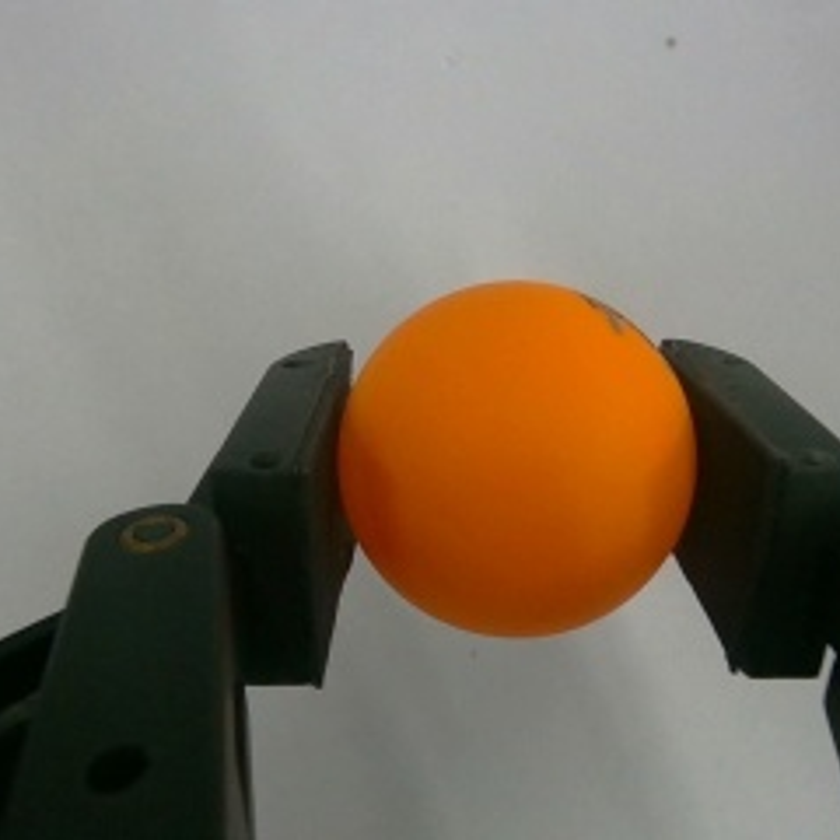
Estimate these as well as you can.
How wide is the orange ball, for grasping purposes?

42 mm

